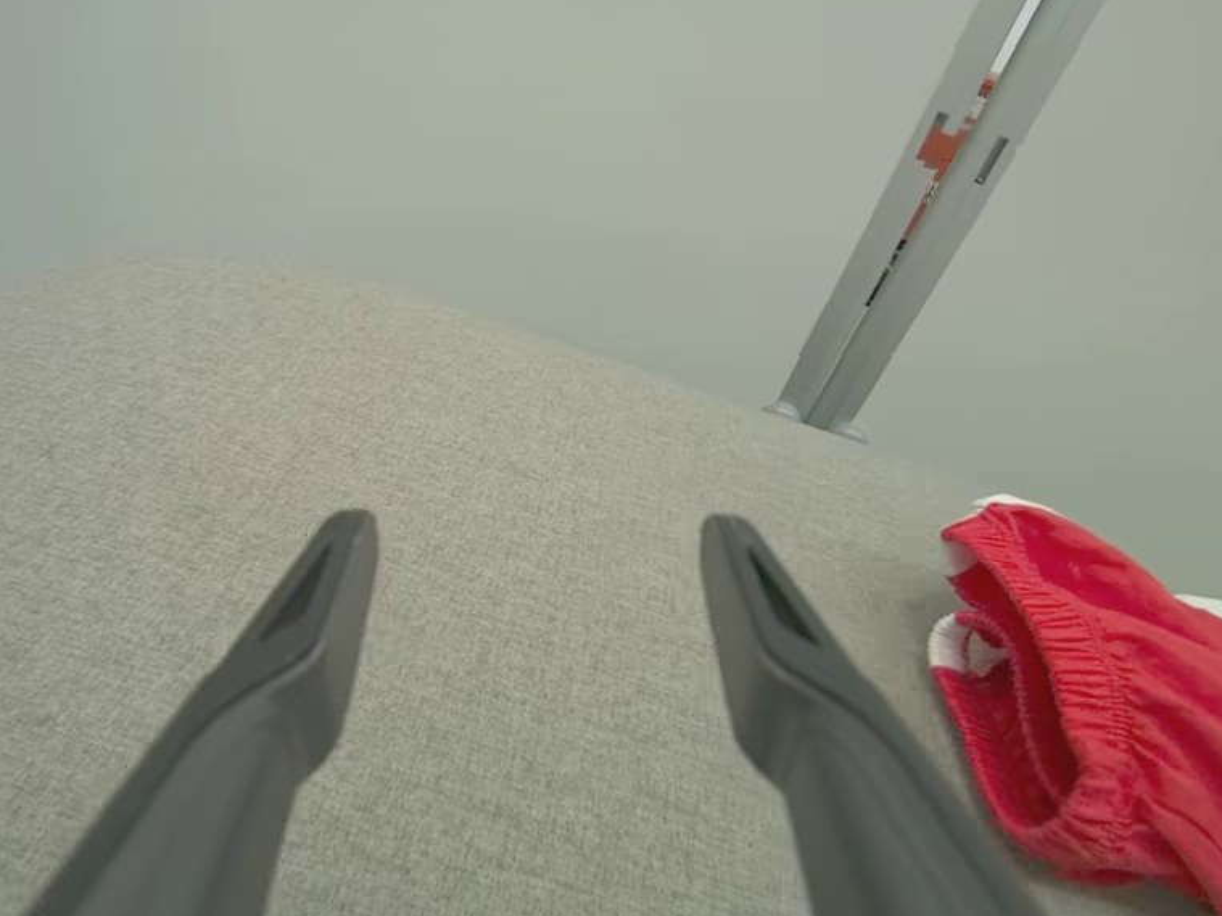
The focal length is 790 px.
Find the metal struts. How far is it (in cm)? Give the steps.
Location: (941, 184)
Edge pixels: (907, 153), (989, 198)
Apparent span = √((989 − 907)² + (198 − 153)²) = 94 px
True span ≈ 7.4 cm
Distance = focal length × true span / apparent span = 790 × 7.4 / 94 = 62.2 cm
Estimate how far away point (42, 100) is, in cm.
68.3
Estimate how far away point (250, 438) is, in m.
0.274
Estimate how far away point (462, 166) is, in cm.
66.0
